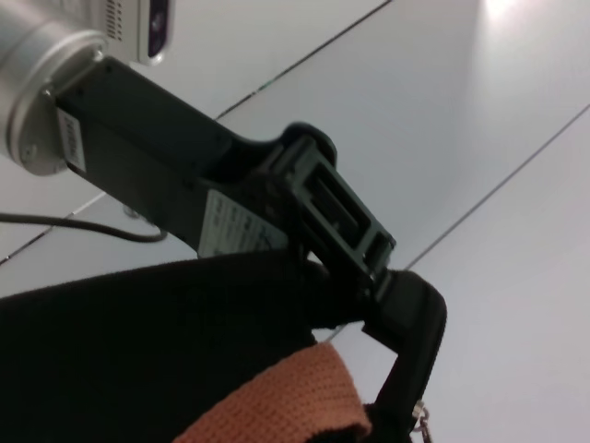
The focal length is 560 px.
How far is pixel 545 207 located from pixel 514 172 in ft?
0.20

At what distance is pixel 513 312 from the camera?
1.736ft

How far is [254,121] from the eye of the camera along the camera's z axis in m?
0.83

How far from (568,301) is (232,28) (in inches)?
22.25

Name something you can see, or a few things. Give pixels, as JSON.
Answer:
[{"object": "zipper", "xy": [421, 417]}]

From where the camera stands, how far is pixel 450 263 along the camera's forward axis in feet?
1.91

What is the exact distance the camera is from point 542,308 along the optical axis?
525mm

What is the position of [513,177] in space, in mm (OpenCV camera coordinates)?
(241, -51, 639)

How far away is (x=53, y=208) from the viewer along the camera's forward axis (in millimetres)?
764

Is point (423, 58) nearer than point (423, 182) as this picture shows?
No

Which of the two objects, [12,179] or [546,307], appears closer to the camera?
[546,307]

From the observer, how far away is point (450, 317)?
541 millimetres

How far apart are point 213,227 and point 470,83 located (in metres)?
0.65

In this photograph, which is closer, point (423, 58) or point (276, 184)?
point (276, 184)

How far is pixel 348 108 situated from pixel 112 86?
2.019ft

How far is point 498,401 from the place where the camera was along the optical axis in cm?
47.9

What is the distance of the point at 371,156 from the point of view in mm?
720

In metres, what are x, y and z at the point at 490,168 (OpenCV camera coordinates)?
(0.222, -0.063, 0.656)
